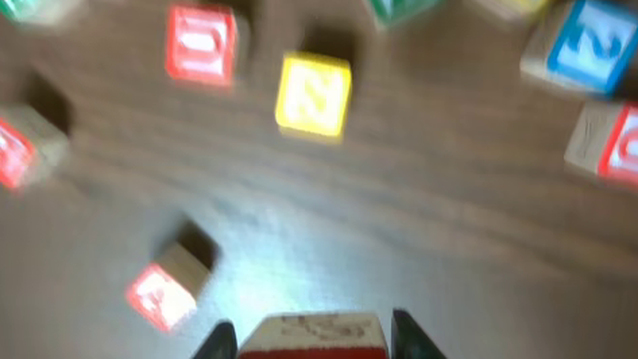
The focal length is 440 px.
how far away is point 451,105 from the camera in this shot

22.0 cm

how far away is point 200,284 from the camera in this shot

23.7 cm

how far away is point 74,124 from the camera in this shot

23.8 cm

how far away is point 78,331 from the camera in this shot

27.3 cm

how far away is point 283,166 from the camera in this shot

23.5 cm

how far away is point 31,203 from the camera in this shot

25.2 cm

